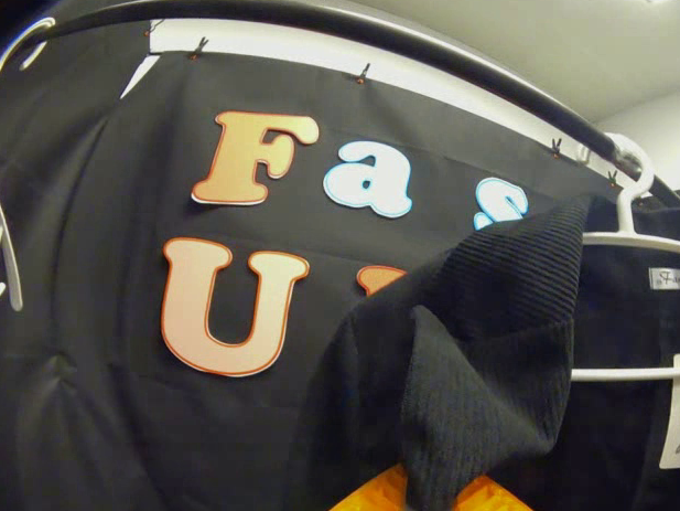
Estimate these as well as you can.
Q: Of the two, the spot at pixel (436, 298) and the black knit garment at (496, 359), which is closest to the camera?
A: The black knit garment at (496, 359).
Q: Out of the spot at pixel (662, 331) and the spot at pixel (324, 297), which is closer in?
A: The spot at pixel (662, 331).
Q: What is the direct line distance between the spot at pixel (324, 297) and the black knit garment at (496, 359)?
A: Approx. 60.7 centimeters.
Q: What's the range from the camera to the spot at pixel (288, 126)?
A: Approx. 90.9 centimeters.
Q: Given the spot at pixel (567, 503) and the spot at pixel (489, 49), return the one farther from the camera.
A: The spot at pixel (489, 49).
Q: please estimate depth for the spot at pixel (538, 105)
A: Approx. 16.8 centimeters.
